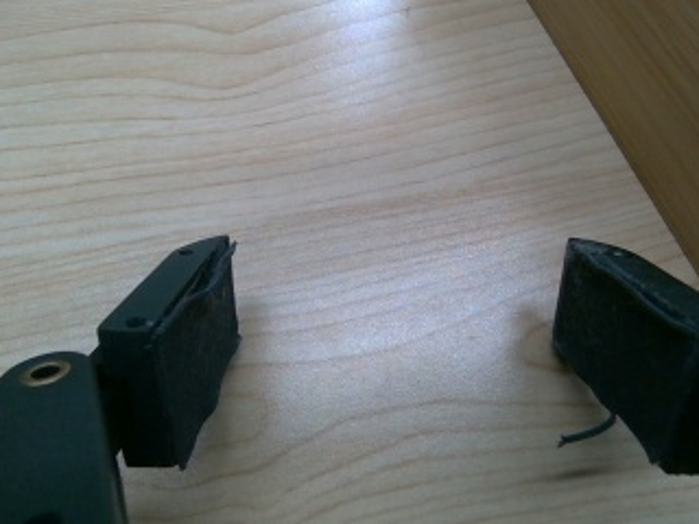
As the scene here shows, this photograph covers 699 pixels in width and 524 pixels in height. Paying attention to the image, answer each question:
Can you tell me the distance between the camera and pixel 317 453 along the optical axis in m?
0.097

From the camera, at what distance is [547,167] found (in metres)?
0.129

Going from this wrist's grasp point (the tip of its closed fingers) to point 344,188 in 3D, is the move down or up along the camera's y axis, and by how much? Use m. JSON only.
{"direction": "up", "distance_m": 0.022}

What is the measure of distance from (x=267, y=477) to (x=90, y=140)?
4.10 inches

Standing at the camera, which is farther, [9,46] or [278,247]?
[9,46]

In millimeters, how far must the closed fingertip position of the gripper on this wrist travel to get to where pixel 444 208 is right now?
25

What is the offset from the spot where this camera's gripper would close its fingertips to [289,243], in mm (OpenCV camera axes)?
(-25, -7, 8)

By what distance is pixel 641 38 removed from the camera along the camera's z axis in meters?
0.117

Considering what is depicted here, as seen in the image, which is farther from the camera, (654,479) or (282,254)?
(282,254)

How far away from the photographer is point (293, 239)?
0.120 meters

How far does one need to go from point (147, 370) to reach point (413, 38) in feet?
0.437

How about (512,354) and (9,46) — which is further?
(9,46)

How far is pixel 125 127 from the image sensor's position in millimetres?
136

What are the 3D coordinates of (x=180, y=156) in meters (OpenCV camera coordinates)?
(-0.047, -0.030, 0.132)

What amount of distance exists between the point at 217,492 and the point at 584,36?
152 millimetres

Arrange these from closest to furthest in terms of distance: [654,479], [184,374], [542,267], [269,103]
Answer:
[184,374] → [654,479] → [542,267] → [269,103]

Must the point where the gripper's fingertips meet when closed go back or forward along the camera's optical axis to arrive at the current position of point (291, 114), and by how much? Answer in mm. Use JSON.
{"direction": "forward", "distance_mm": 27}

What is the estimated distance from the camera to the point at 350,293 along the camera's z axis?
113mm

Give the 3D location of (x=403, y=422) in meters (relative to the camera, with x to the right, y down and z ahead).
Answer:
(0.011, 0.034, 0.099)

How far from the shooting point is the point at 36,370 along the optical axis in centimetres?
6.3

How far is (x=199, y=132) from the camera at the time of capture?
135 mm

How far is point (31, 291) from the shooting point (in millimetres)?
114

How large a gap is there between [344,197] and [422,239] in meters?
0.023

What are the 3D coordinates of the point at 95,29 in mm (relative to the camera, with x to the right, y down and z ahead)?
(-84, -76, 155)

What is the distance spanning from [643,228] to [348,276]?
0.076 meters

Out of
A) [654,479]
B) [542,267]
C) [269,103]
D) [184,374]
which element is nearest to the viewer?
[184,374]

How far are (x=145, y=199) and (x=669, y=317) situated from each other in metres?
0.118
